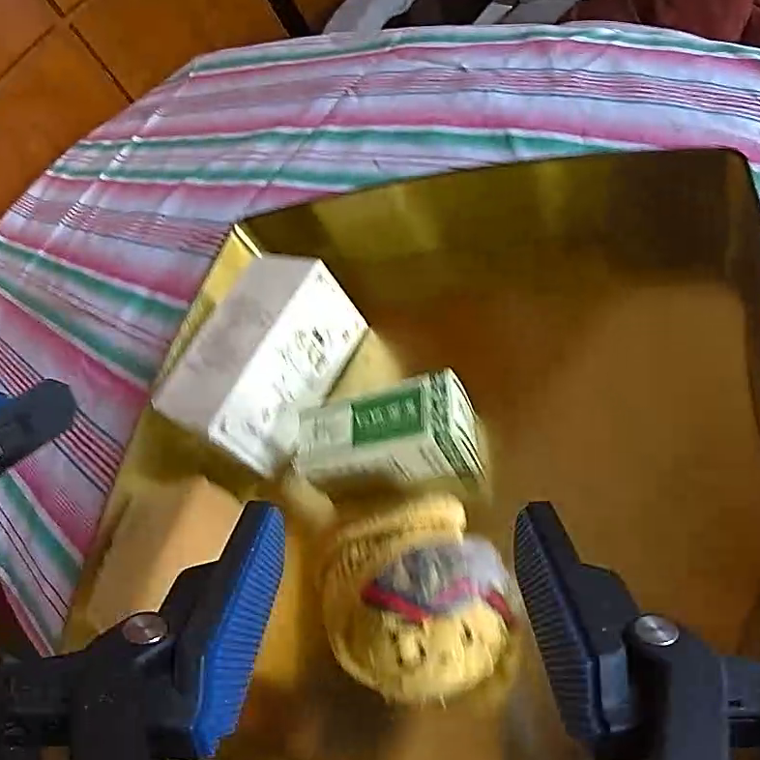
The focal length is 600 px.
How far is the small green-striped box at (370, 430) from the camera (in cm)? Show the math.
True span ≈ 7.7 cm
Edges: (298, 430), (481, 430)
Span in pixels = 481 − 298 = 183 px
Depth = focal length × true span / span in pixels = 600 × 7.7 / 183 = 25.2 cm
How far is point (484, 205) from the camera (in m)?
0.287
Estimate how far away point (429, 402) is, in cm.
23.4
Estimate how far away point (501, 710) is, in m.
0.186
